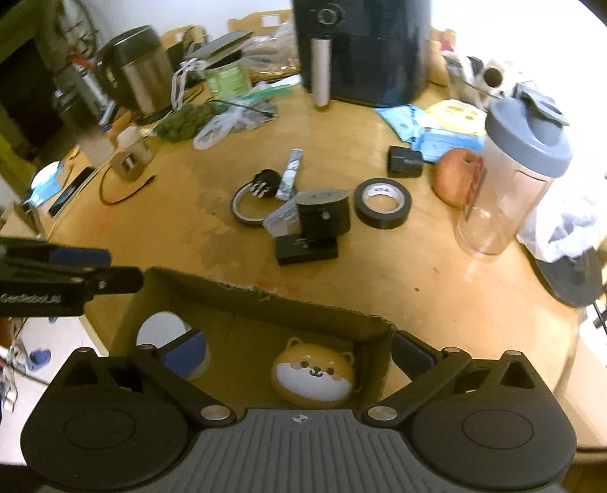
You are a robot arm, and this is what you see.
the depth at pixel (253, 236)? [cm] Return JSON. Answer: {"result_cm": 35.0}
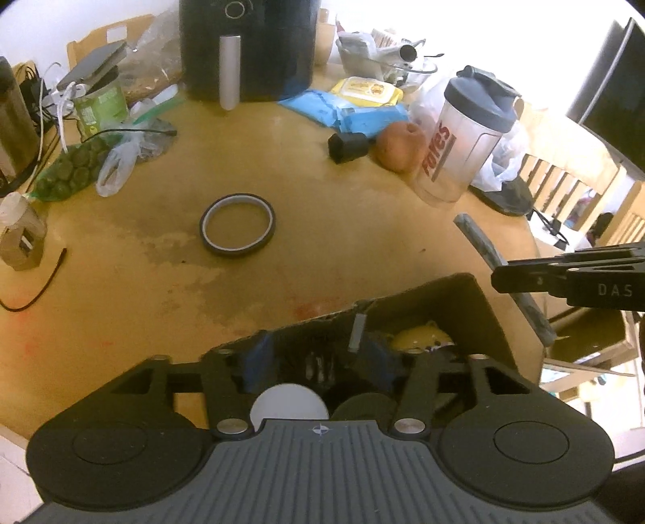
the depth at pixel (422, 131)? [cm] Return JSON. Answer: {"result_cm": 38.4}
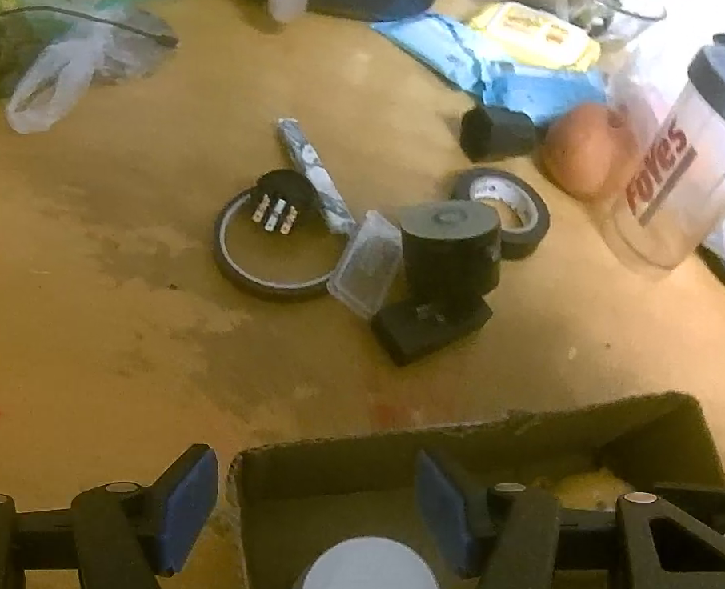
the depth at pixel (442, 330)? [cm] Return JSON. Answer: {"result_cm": 33.4}
